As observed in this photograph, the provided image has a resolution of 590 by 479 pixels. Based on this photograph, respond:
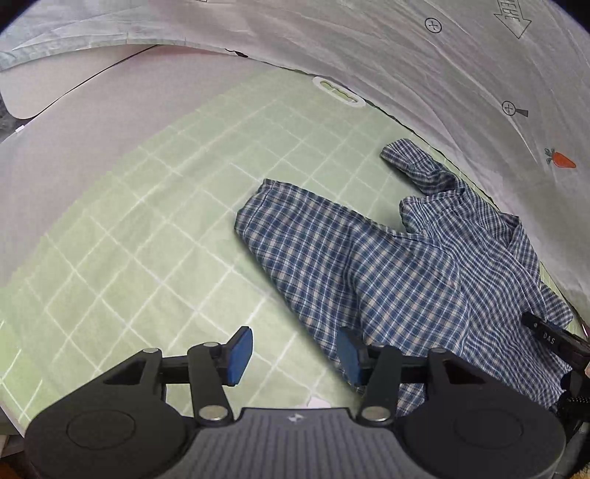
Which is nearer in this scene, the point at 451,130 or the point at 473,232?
the point at 473,232

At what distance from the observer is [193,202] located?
0.821ft

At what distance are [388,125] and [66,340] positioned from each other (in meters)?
0.515

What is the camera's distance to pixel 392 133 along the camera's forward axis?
0.389 meters

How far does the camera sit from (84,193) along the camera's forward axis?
217 millimetres

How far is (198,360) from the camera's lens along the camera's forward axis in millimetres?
86

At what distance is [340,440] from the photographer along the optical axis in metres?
0.050

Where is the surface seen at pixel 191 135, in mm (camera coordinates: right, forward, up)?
(-122, 279, 154)

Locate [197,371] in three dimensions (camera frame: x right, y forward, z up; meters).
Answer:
(-0.031, 0.079, -0.034)

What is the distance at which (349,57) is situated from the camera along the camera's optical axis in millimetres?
361

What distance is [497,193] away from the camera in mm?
421

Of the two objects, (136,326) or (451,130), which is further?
(451,130)

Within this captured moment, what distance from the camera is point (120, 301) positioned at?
198 millimetres

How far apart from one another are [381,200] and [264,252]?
17.1 centimetres

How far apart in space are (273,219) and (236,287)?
74mm

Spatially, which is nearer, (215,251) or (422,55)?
(215,251)

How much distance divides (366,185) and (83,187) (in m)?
0.334
